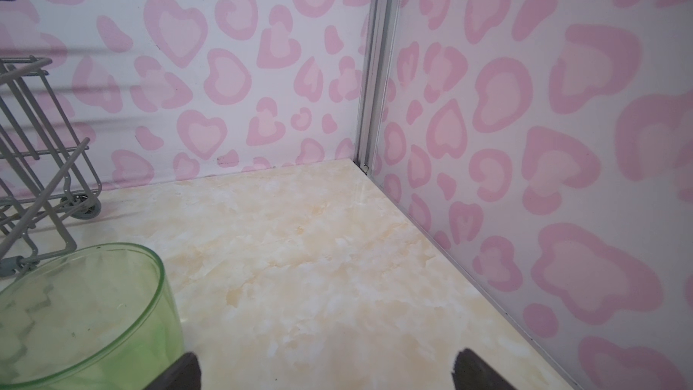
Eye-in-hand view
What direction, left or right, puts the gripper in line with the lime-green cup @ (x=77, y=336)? Left.
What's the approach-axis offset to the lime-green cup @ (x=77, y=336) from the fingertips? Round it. ~6 centimetres.
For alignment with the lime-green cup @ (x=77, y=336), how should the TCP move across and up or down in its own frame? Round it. 17 centimetres to the left, 5 centimetres down.
